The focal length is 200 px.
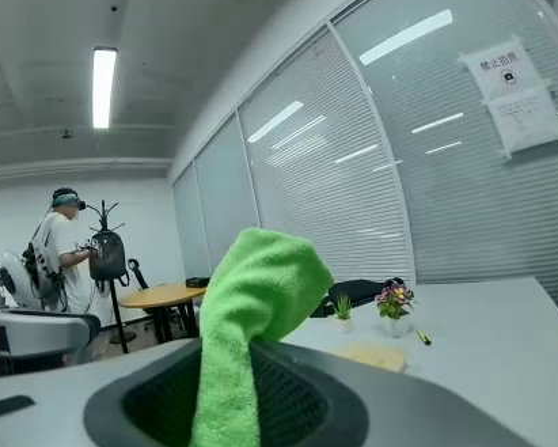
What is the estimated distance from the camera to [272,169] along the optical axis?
161.0 centimetres

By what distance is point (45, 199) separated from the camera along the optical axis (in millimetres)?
1860

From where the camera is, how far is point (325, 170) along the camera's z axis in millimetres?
1297

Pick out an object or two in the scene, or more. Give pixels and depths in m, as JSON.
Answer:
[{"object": "cloth", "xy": [243, 372], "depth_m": 0.085}, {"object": "book", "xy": [372, 359], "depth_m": 0.395}]

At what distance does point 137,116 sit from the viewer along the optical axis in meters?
2.636

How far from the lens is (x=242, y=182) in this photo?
1.886 metres

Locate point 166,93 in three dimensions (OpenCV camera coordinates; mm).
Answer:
(-1563, -2000, 2488)

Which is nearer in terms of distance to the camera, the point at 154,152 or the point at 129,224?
the point at 129,224

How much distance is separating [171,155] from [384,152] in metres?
3.279

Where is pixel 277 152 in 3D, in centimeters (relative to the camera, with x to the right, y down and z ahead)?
(0.1, -54.0, 155.7)

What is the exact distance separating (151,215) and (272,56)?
2.922 meters

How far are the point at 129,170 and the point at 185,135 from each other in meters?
1.272

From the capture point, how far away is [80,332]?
9.3 cm

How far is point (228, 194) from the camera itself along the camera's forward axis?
2064 millimetres

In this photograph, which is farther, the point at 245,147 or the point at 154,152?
the point at 154,152

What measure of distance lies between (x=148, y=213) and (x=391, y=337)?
355.8cm

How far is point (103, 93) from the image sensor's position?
1398 mm

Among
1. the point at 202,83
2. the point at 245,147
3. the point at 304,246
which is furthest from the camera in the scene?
the point at 202,83
